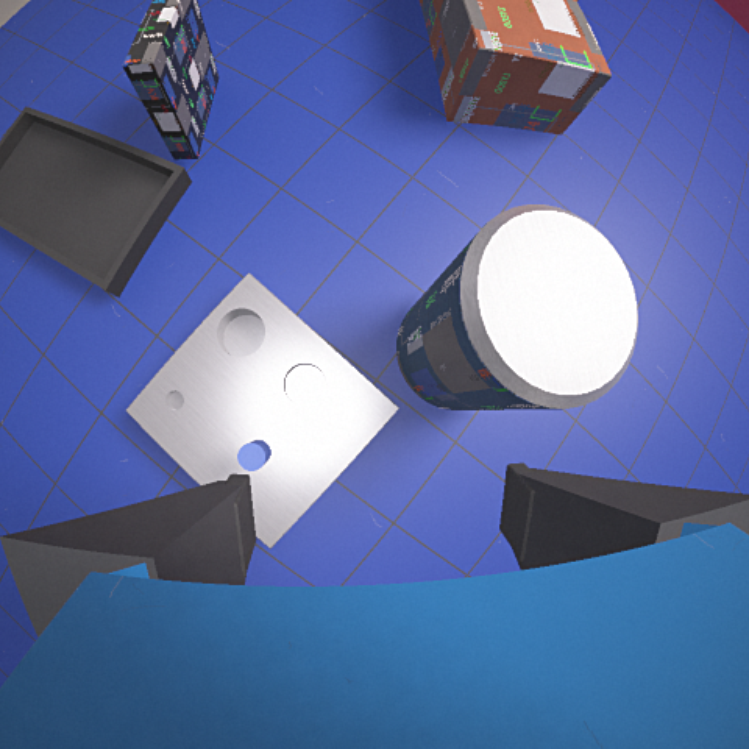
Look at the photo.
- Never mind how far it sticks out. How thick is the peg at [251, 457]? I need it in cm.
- 1.2 centimeters
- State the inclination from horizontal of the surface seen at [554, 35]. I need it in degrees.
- 0 deg
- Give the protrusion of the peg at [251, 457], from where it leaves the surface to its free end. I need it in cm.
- 2.4 centimeters
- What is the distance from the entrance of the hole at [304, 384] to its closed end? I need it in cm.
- 1.2 centimeters
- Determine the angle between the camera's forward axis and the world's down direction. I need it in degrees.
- 8 deg
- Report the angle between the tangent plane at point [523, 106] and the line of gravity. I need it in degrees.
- 0 deg
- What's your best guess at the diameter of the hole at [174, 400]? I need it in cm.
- 1.0 centimeters
